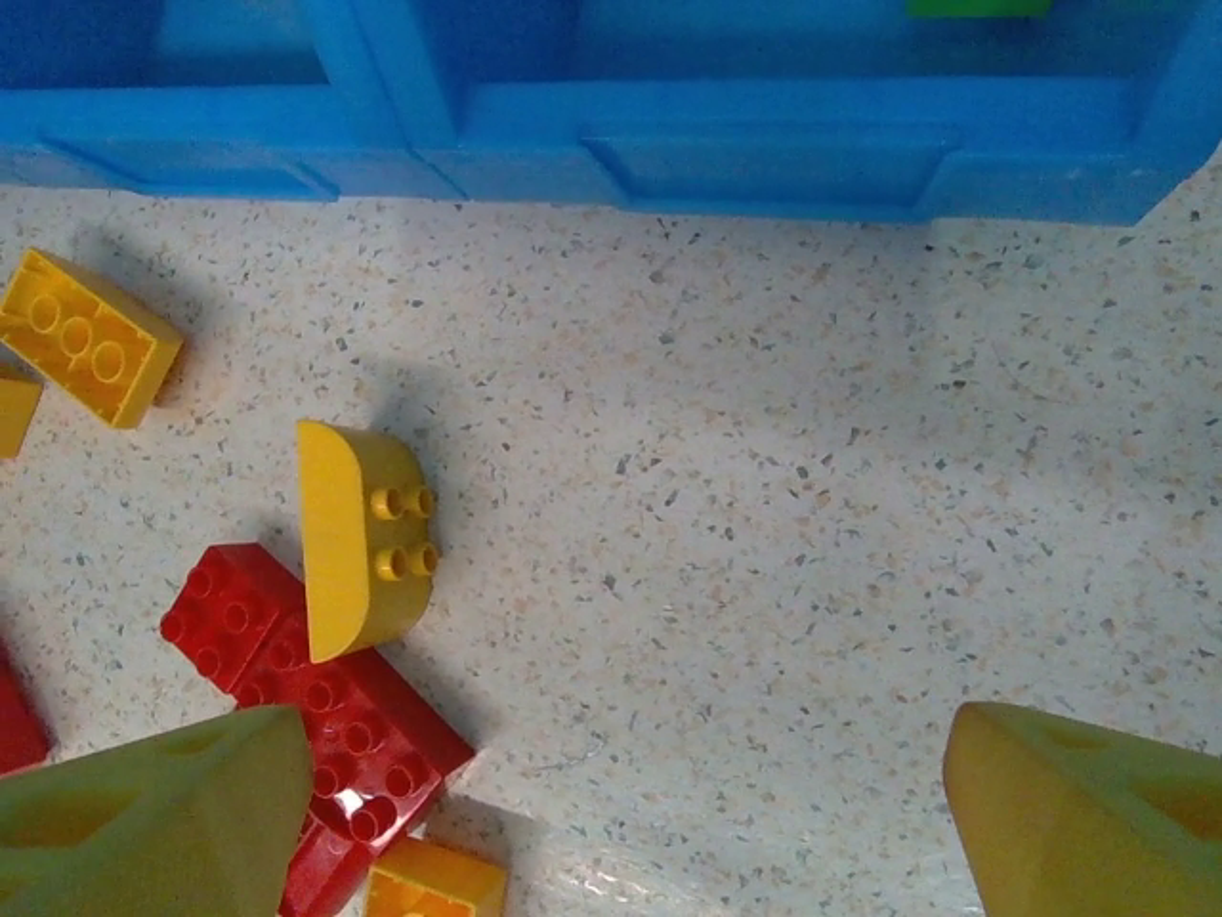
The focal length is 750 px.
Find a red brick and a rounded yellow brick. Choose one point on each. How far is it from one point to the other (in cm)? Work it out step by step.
Red brick: pixel (317, 709), depth ≈ 20.0 cm
Rounded yellow brick: pixel (363, 535), depth ≈ 18.9 cm
Offset across the image ≈ 5.1 cm
Depth offset = 20.0 − 18.9 = 1.1 cm
Total distance = √(offset across the image² + depth offset²) = √(5.1² + 1.1²) = 5.2 cm
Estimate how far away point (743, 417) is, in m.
0.20
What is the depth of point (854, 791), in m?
0.18
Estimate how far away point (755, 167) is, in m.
0.16
